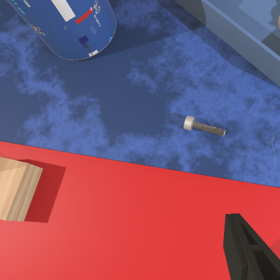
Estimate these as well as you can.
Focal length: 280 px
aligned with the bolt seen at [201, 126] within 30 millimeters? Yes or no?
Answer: no
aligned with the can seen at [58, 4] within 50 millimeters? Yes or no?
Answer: no
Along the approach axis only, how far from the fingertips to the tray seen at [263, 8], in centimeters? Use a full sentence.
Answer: The tray seen at [263, 8] lies ahead of the gripper tips, along the gripper axis, by 19.5 centimeters.
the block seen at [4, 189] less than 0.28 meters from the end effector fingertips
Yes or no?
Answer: yes
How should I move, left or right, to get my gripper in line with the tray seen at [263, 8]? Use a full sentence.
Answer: With respect to the fingers, the tray seen at [263, 8] is located on the right.
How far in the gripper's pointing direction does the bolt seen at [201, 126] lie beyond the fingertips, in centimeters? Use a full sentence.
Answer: The bolt seen at [201, 126] lies ahead of the gripper tips, along the gripper axis, by 12.4 centimeters.
